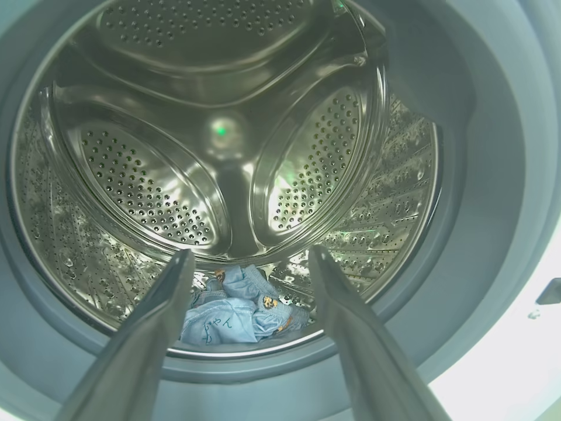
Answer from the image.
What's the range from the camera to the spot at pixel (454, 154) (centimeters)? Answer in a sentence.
The depth of the spot at pixel (454, 154) is 18.6 cm.

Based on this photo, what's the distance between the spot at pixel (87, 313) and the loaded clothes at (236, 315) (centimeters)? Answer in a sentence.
The vector from the spot at pixel (87, 313) to the loaded clothes at (236, 315) has a length of 14.5 cm.

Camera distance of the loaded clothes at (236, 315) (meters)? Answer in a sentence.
Looking through the camera, the loaded clothes at (236, 315) is about 0.312 m away.

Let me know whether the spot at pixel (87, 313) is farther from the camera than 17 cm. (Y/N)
Y

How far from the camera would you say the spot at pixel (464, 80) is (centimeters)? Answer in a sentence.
The distance from the camera to the spot at pixel (464, 80) is 13.1 cm.

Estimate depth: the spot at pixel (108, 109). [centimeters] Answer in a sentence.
In this image, the depth of the spot at pixel (108, 109) is roughly 36.3 cm.

